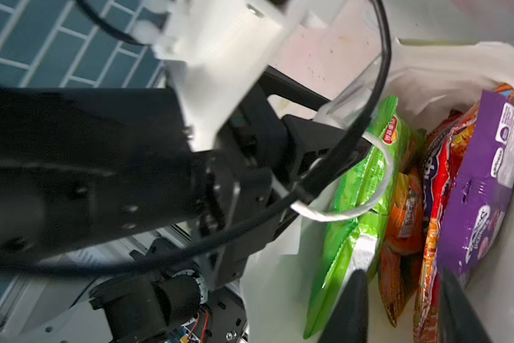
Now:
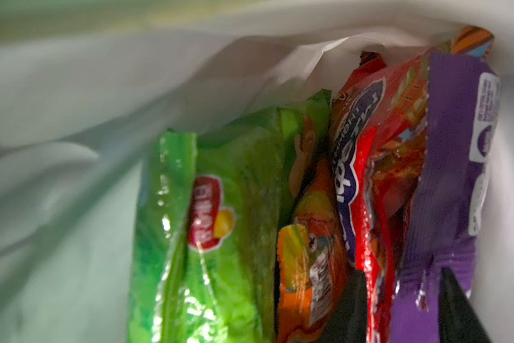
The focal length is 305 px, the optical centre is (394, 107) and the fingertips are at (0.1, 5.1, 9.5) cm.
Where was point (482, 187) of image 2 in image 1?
[502, 155]
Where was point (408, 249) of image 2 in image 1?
[461, 169]
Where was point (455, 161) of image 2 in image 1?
[488, 138]
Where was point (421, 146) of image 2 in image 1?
[472, 129]
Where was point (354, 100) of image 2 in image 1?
[441, 131]
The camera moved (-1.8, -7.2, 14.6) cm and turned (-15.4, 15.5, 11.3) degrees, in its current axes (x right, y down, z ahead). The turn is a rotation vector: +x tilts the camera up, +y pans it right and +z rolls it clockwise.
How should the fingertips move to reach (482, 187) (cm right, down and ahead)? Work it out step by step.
Same point in image 1: (502, 155)
Lens distortion: small
Corrected for the turn = (502, 155) rotated by (15.4, -15.5, -11.3) degrees = (414, 59)
Shift in y = 59 - 187 = -128 px
Pixels from centre = 59 - 107 = -48 px
Depth = (focal length × move down - pixels from centre × move ahead) / shift = (305 × (-7.2) - (-48) × 14.6) / (-128) = (-2196 - (-700.8)) / (-128) = -1495.2 / (-128) = 11.7 cm
Right of the camera ≈ 3.4 cm
Down from the camera ≈ 2.9 cm
Offset = (right, down, depth) - fingertips = (3.4, 2.9, 11.7) - (0.1, 5.1, 9.5) = (3.3, -2.2, 2.2) cm
Between the fingers? no
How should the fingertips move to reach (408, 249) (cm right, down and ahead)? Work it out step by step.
Same point in image 1: (461, 169)
Lens distortion: small
Corrected for the turn = (461, 169) rotated by (15.4, -15.5, -11.3) degrees = (380, 80)
Shift in y = 80 - 249 = -169 px
Pixels from centre = 80 - 107 = -27 px
Depth = (focal length × move down - pixels from centre × move ahead) / shift = (305 × (-7.2) - (-27) × 14.6) / (-169) = (-2196 - (-394.2)) / (-169) = -1801.8 / (-169) = 10.7 cm
Right of the camera ≈ 0.5 cm
Down from the camera ≈ 4.6 cm
Offset = (right, down, depth) - fingertips = (0.5, 4.6, 10.7) - (0.1, 5.1, 9.5) = (0.4, -0.5, 1.2) cm
Between the fingers? maybe
